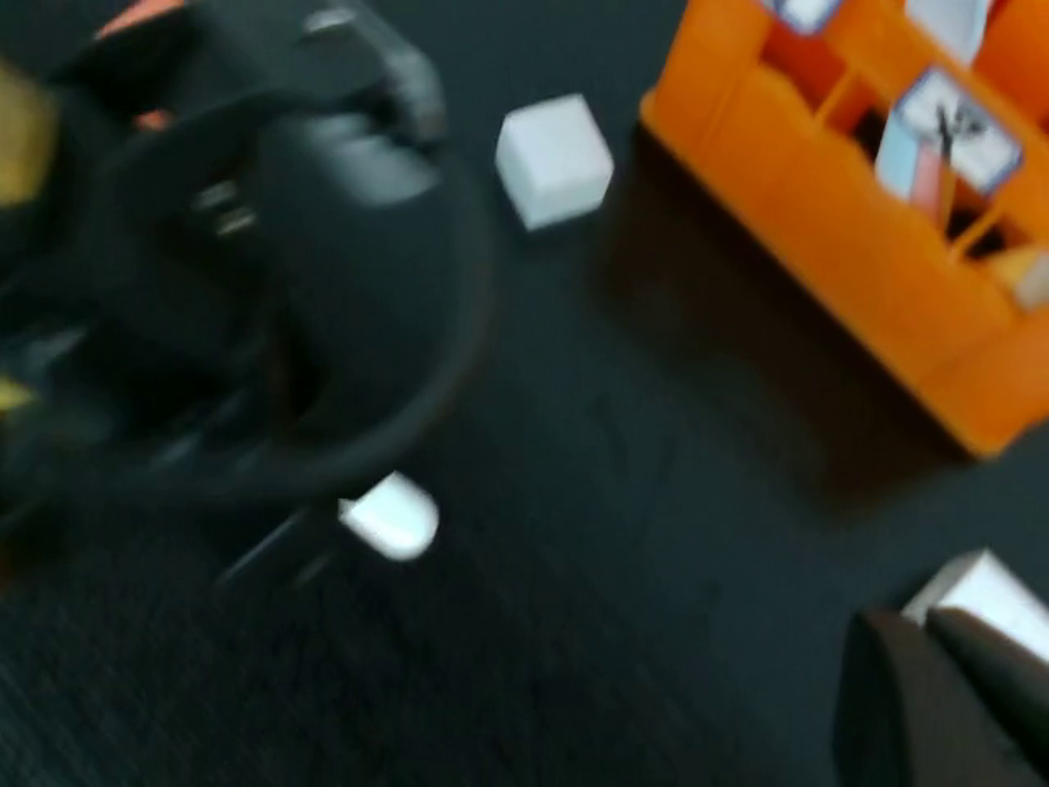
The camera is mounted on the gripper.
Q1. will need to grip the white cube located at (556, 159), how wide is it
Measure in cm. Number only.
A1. 4.5

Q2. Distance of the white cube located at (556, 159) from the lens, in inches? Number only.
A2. 15.1

